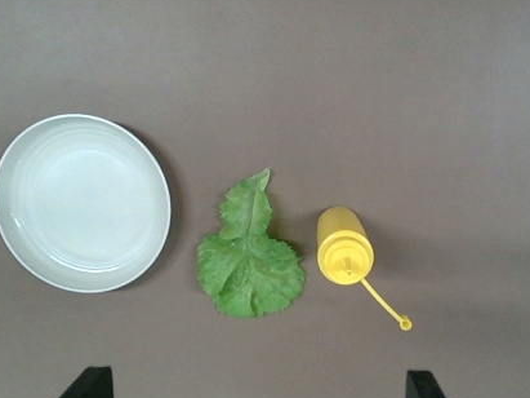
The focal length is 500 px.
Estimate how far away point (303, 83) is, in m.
0.538
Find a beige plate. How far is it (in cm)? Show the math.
Pixel: (81, 202)
Endpoints: (81, 114), (81, 292)
Size in pixels = 292 - 114 = 178 px
True size: about 19.9 cm
Depth = focal length * true size / size in pixels = 500 * 19.9 / 178 = 55.9 cm
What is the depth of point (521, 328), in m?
0.573
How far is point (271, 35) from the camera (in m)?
0.531
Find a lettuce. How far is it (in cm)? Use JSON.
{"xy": [250, 260], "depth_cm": 55.7}
